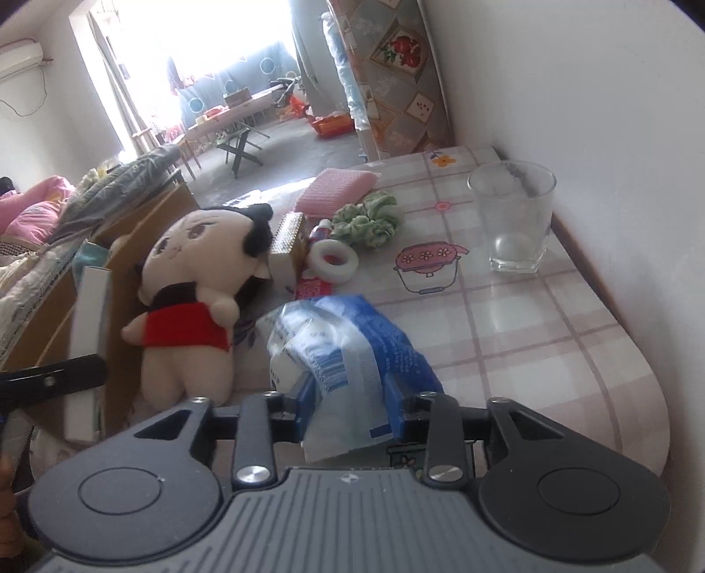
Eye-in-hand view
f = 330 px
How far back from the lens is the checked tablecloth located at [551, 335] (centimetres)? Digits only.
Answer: 18.8
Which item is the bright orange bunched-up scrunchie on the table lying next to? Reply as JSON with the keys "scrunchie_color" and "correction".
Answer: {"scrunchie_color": "green", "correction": "The bunched-up scrunchie is pale green, not bright orange; it lies next to a pink textured pad."}
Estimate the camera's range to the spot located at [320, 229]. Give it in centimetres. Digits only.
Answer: 34.4
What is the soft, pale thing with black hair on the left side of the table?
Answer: It is a plush doll.
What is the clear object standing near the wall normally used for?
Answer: Holding drinks
